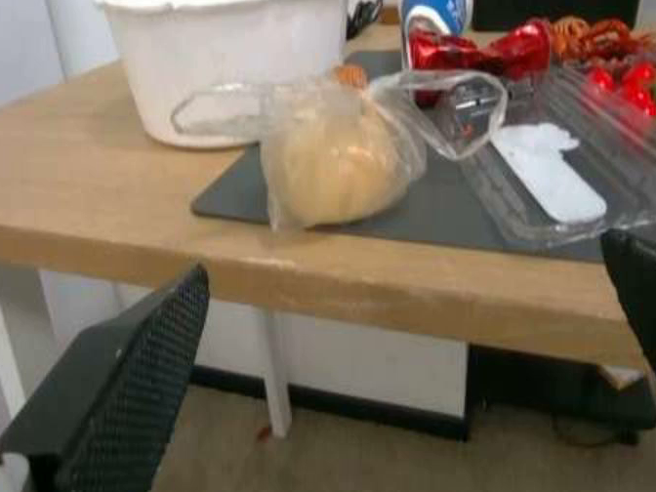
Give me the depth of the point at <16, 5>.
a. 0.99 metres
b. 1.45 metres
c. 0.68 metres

a

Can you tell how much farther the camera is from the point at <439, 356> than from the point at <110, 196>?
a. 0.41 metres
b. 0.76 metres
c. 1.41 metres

b

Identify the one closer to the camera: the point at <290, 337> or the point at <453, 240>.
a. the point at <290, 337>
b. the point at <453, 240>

b

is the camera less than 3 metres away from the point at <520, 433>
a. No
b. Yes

b

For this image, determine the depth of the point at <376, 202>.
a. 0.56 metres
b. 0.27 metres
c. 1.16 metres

b

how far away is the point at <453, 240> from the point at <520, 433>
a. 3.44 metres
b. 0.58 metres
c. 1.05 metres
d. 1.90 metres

c

